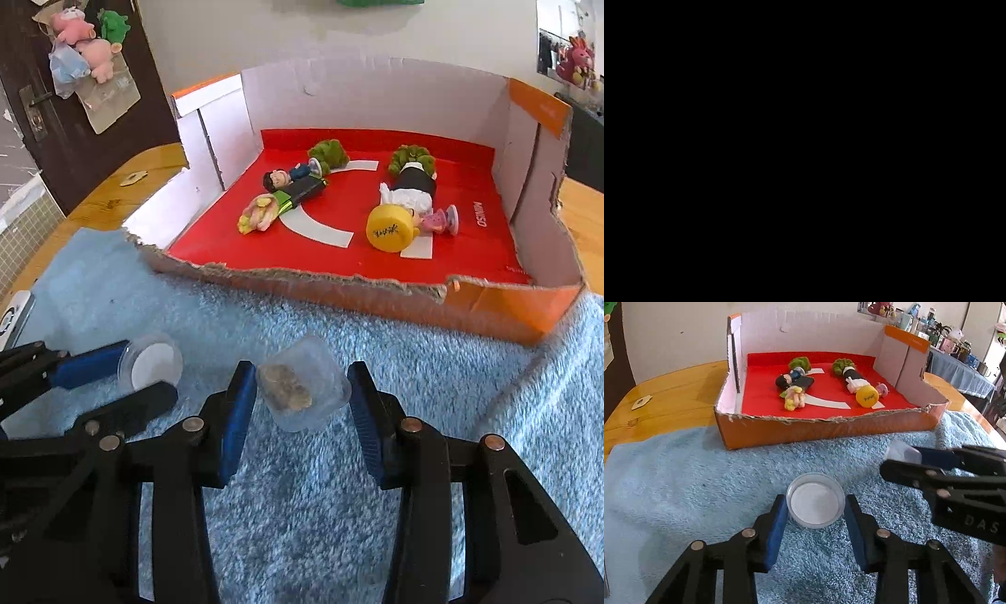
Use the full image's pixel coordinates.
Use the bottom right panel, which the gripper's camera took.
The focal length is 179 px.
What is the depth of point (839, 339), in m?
0.284
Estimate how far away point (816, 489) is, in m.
0.130
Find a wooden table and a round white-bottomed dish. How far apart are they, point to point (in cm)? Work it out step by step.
Wooden table: at (669, 398), depth ≈ 22.2 cm
Round white-bottomed dish: at (815, 499), depth ≈ 12.5 cm
Offset across the image ≈ 28.4 cm
Depth offset = 22.2 - 12.5 = 9.7 cm
Distance = √(offset across the image² + depth offset²) = √(28.4² + 9.7²) = 30.0 cm
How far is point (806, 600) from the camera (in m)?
0.087
